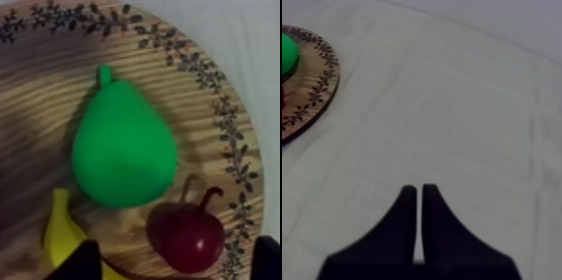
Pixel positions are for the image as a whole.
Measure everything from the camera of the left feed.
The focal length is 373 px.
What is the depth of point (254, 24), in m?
0.31
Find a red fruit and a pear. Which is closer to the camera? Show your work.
Red fruit: at (187, 235), depth ≈ 27.1 cm
Pear: at (124, 154), depth ≈ 23.0 cm
Depths: 23.0 < 27.1
Answer: pear
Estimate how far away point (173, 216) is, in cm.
28.2
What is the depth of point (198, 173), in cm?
30.5
